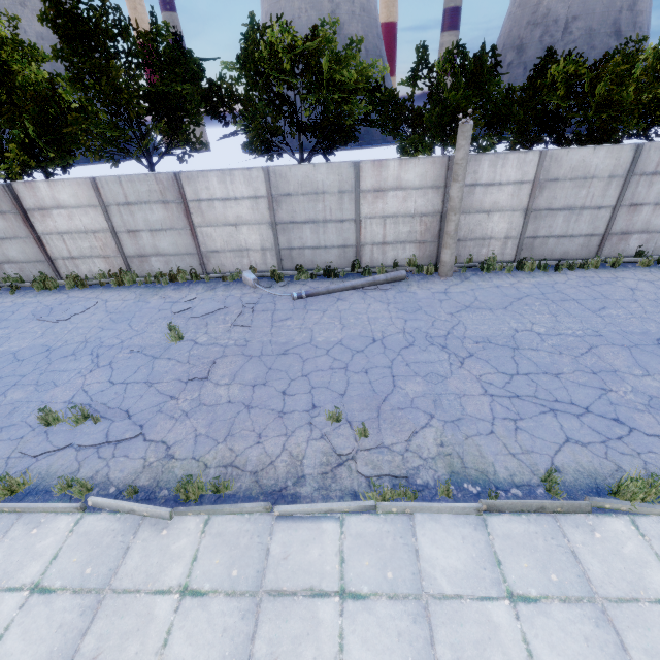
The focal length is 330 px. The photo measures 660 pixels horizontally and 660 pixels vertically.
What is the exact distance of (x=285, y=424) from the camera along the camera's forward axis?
6379mm

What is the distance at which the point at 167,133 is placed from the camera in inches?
602

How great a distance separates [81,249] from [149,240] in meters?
2.75

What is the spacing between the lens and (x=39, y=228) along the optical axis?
40.5ft

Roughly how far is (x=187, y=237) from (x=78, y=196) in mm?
3825

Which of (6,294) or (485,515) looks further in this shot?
(6,294)

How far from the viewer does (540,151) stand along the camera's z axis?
34.2ft

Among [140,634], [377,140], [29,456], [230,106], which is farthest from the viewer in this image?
[377,140]

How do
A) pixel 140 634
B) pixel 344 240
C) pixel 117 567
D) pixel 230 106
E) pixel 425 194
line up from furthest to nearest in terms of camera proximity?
1. pixel 230 106
2. pixel 344 240
3. pixel 425 194
4. pixel 117 567
5. pixel 140 634

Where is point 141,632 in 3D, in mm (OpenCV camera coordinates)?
(-2191, 3524, 3842)

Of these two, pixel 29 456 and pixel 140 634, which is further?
pixel 29 456

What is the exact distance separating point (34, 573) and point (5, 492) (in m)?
1.67

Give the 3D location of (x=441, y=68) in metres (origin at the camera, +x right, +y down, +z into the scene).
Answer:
(4.63, -10.81, 13.65)

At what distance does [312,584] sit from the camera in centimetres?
410

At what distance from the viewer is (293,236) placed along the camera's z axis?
40.0 ft

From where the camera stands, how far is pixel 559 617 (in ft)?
12.3

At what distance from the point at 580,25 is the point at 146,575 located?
295ft

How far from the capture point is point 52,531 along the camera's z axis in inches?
193

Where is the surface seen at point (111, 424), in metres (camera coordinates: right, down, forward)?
(-4.38, 1.89, 6.62)

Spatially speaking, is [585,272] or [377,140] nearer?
[585,272]

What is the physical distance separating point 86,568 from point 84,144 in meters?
16.3

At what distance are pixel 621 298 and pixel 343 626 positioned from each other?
438 inches

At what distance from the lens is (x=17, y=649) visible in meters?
3.78
